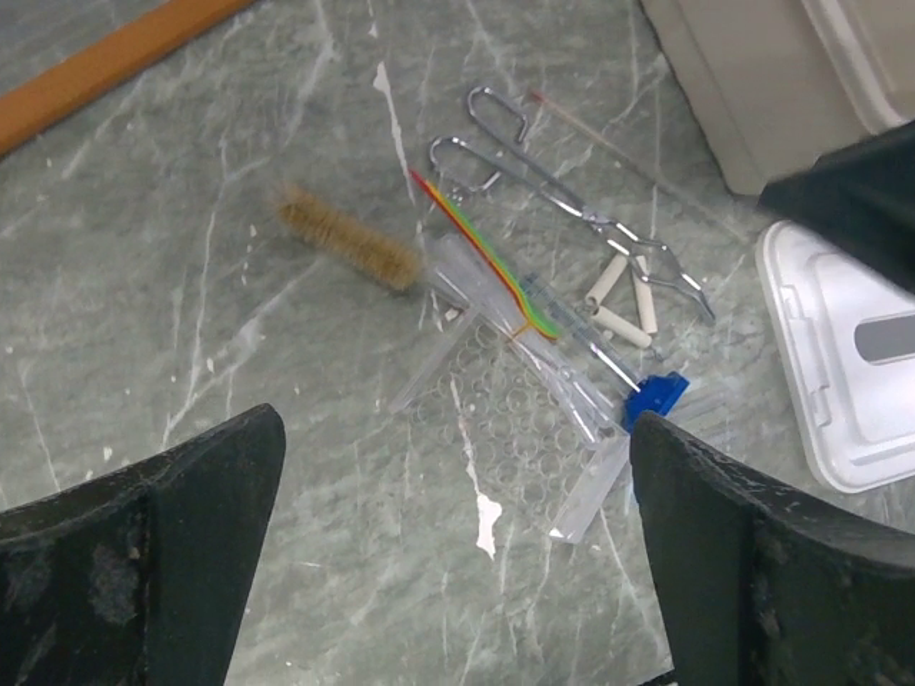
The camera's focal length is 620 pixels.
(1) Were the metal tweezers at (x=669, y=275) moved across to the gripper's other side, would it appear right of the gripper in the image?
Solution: no
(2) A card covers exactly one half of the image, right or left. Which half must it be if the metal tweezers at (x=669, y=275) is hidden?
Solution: right
